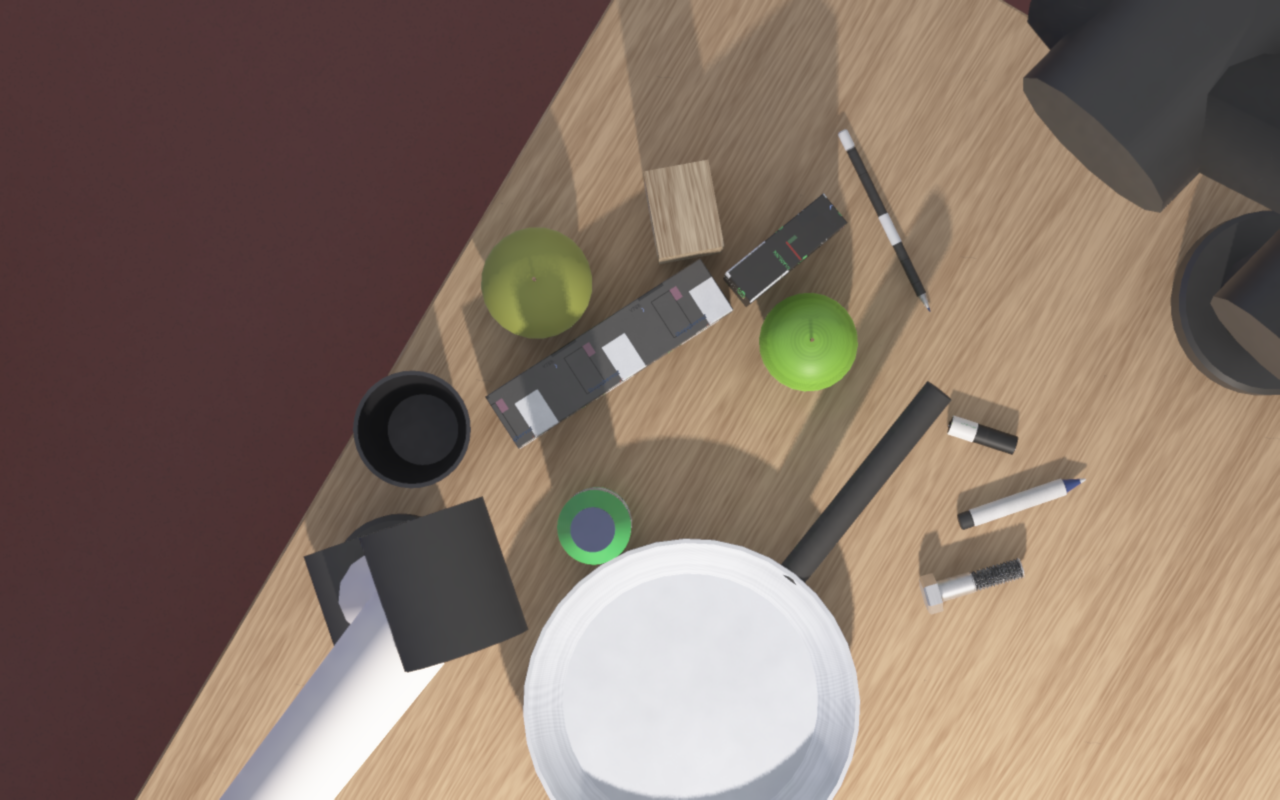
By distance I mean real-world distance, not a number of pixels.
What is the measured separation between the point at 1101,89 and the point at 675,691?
674mm

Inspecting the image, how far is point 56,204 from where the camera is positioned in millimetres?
2351

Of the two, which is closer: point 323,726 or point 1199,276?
point 323,726

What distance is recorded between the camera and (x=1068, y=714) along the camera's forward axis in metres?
1.73

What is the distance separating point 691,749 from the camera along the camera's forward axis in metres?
1.73

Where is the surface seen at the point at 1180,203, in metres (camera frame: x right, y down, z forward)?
(0.397, -0.144, 1.739)

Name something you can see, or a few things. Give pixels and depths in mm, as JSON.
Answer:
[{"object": "pen", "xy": [884, 217], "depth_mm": 1731}, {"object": "cup", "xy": [412, 429], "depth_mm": 1733}]

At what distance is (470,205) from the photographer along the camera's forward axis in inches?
92.54

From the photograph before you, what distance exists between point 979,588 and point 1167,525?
5.82 inches

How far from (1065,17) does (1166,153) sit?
3.78 inches

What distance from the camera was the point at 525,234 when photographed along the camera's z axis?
1682mm

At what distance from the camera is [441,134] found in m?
2.35

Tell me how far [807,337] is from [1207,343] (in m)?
0.29

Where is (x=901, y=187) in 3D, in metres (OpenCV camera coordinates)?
(0.192, -0.156, 1.739)

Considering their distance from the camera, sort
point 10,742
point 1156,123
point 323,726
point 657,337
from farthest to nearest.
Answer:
point 10,742, point 657,337, point 323,726, point 1156,123

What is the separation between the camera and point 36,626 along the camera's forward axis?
2345 mm

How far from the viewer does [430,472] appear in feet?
5.54

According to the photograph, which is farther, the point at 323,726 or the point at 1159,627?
the point at 1159,627
